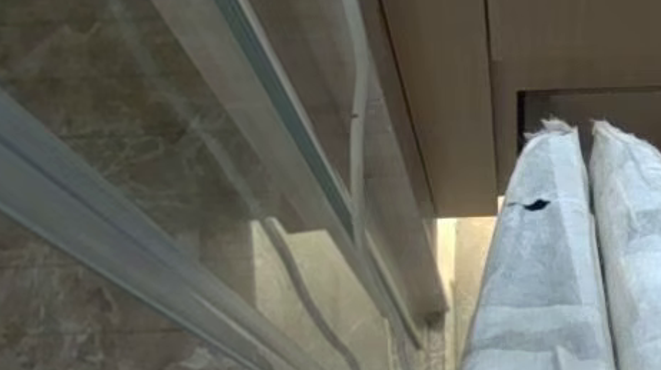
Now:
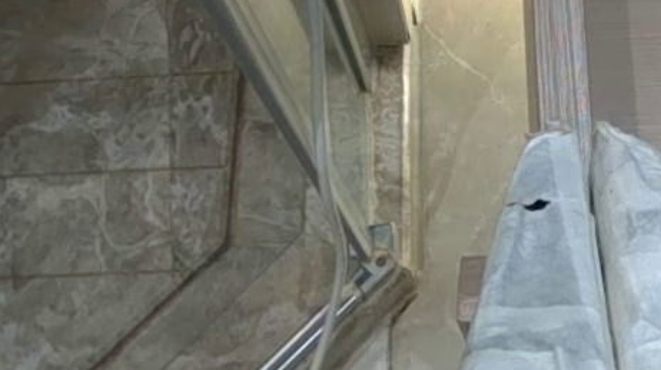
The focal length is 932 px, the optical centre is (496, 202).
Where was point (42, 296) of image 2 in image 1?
out of view
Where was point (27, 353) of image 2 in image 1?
out of view
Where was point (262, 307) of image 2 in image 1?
out of view
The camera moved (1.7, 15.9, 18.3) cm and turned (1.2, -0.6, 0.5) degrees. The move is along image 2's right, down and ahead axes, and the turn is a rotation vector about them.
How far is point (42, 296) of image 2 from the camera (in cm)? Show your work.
Match in image 1: out of view, so can't triangulate
Depth by eye ≈ 40.9 cm
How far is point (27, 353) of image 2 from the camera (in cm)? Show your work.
Match in image 1: out of view, so can't triangulate
Depth by eye ≈ 40.0 cm
